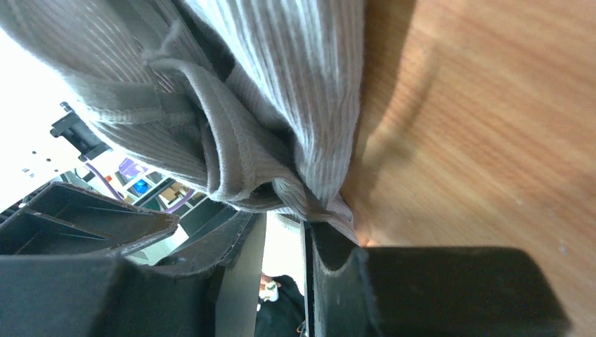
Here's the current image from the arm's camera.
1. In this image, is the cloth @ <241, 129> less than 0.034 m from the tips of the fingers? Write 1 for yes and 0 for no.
0
